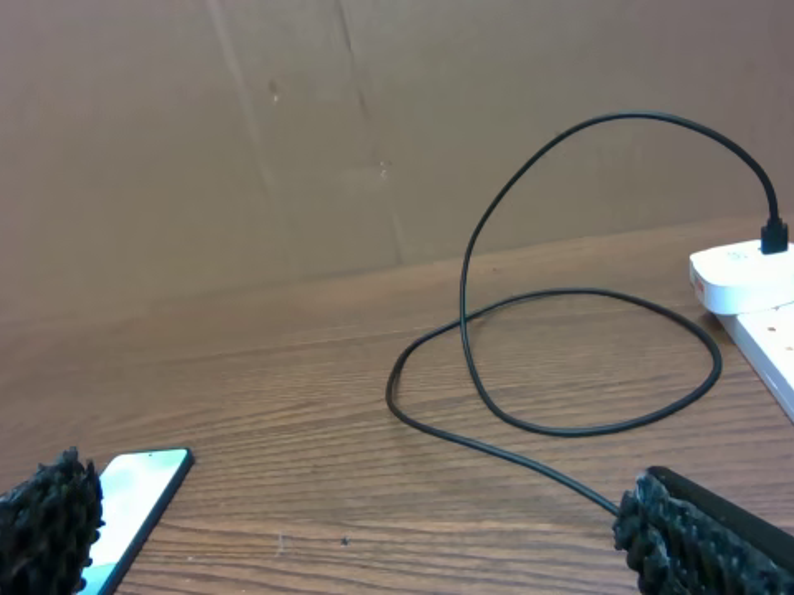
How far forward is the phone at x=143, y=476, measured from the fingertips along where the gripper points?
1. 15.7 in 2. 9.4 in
2.
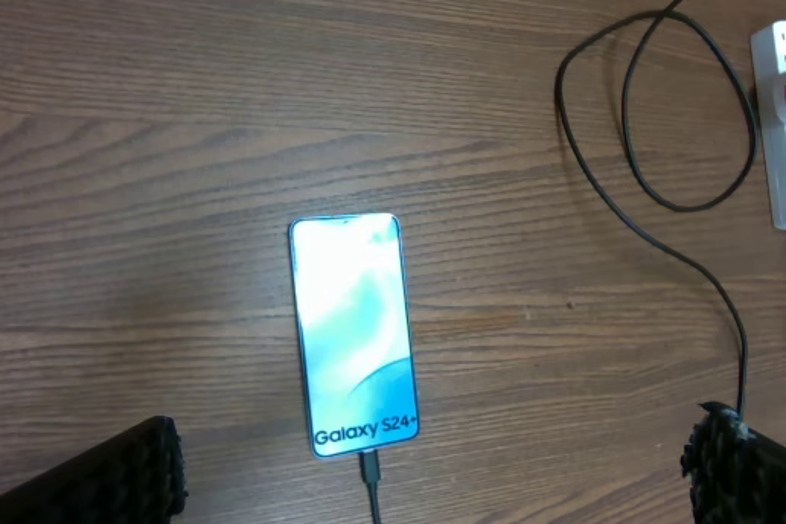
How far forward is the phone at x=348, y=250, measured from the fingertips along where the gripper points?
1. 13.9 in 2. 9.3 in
2.
